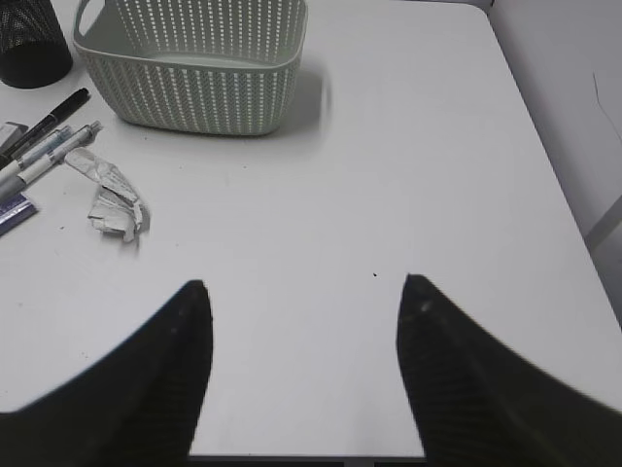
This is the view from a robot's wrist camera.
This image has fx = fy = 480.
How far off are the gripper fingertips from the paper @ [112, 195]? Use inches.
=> 13.6
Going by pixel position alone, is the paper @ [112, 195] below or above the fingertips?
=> above
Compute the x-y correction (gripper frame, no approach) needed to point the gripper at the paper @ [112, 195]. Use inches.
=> left by 6.5; down by 3.3
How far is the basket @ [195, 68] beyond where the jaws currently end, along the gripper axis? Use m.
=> 0.322
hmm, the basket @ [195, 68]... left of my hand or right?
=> left
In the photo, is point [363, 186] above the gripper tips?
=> yes
